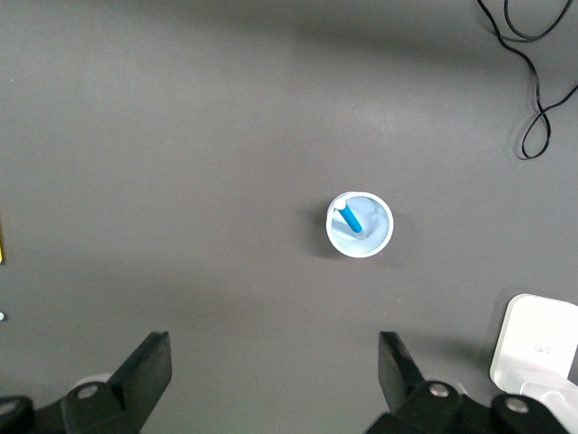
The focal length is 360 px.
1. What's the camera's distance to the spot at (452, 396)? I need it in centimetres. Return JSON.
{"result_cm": 10.0}
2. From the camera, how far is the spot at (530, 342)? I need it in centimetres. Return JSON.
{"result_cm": 57.6}
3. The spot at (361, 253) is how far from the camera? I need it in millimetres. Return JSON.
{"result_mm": 493}
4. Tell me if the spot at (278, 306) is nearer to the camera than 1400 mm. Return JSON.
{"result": true}
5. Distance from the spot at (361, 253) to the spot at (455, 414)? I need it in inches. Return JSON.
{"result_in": 15.8}
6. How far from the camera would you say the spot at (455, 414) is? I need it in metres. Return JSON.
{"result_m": 0.094}
